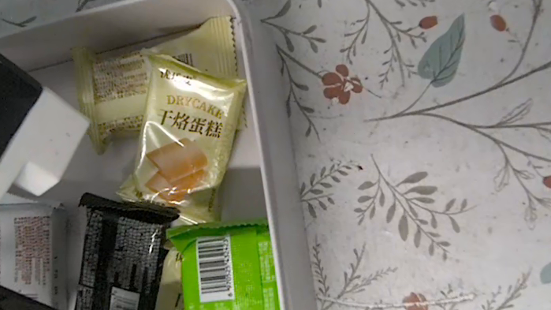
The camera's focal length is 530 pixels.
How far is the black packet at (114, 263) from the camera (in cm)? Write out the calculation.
Actual size ≈ 4.5 cm
Edges: (79, 257), (162, 272)
Size in pixels = √((162 − 79)² + (272 − 257)²) = 84 px
Depth = focal length × actual size / size in pixels = 530 × 4.5 / 84 = 28.4 cm
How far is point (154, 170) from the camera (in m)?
0.261
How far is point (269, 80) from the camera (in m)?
0.244
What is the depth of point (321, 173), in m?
0.266
